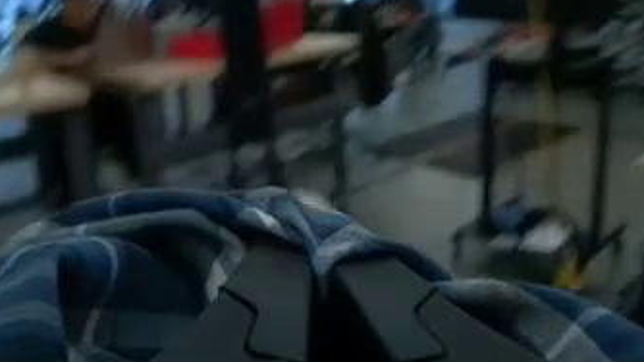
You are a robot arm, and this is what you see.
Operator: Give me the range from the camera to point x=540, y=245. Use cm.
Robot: Approx. 256cm
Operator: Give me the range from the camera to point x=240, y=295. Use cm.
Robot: Approx. 7cm
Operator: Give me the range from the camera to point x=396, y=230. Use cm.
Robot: Approx. 289cm
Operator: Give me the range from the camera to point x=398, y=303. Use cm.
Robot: Approx. 7cm
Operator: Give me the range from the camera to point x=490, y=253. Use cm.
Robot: Approx. 262cm
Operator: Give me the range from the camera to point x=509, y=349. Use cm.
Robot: Approx. 7cm
